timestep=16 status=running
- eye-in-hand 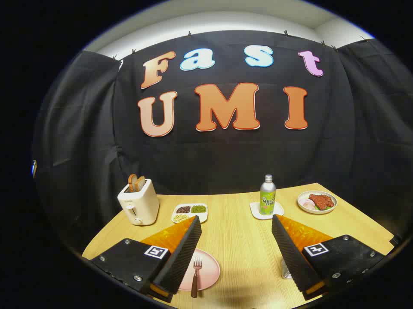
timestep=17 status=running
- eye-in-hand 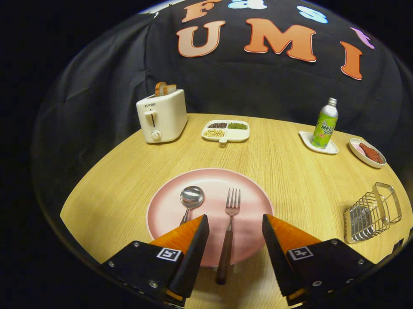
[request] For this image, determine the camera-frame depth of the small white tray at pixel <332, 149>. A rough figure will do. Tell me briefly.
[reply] That's 340 millimetres.
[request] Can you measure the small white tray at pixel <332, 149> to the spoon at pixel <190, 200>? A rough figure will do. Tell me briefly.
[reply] Close to 480 millimetres.
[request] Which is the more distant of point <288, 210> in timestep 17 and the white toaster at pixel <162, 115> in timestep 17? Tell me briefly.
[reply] The white toaster at pixel <162, 115> in timestep 17 is further.
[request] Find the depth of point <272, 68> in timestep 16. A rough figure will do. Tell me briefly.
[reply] I'd estimate 695 millimetres.
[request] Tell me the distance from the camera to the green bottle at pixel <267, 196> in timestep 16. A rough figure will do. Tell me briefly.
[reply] Approximately 467 millimetres.
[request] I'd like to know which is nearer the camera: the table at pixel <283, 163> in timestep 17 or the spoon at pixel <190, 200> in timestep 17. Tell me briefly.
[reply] the spoon
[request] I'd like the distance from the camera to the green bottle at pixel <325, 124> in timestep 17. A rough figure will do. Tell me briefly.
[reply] Roughly 308 millimetres.
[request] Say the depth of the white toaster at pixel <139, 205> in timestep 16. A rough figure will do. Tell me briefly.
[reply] Around 477 millimetres.
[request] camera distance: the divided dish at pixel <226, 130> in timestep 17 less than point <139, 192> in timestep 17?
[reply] no
